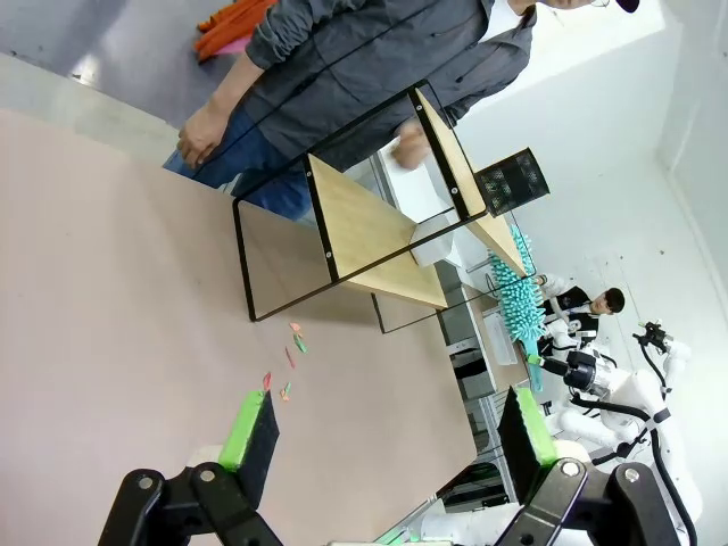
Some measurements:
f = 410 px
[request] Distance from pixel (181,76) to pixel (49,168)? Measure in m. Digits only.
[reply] 2.011
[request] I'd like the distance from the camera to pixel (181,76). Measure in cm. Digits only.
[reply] 192.8
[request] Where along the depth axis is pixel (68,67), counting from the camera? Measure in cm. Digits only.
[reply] 124.0
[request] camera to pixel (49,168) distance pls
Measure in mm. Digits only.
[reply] 375
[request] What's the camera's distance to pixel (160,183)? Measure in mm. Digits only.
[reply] 540
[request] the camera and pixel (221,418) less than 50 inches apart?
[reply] Yep.
